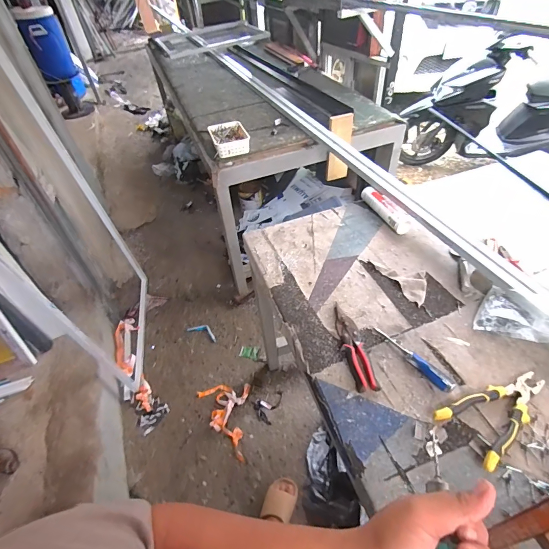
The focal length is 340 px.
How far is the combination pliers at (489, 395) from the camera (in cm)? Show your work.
Edge pixels: (433, 422), (544, 380)
True size across the view ≈ 22.3 cm
Apparent size = √((544 - 433)² + (422 - 380)²) = 119 px
Depth = focal length × true size / apparent size = 340 × 22.3 / 119 = 63.7 cm
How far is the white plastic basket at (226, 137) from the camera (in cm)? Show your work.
Edge pixels: (212, 143), (249, 135)
True size across the view ≈ 15.7 cm
Apparent size = √((249 - 212)² + (143 - 135)²) = 38 px
Depth = focal length × true size / apparent size = 340 × 15.7 / 38 = 140.5 cm
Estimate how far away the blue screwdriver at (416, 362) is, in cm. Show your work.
Edge pixels: (374, 328), (452, 390)
True size across the view ≈ 21.3 cm
Apparent size = √((452 - 374)² + (390 - 328)²) = 100 px
Depth = focal length × true size / apparent size = 340 × 21.3 / 100 = 72.4 cm
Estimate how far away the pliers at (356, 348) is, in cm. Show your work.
Edge pixels: (336, 303), (368, 388)
True size across the view ≈ 20.5 cm
Apparent size = √((368 - 336)² + (388 - 303)²) = 91 px
Depth = focal length × true size / apparent size = 340 × 20.5 / 91 = 76.6 cm
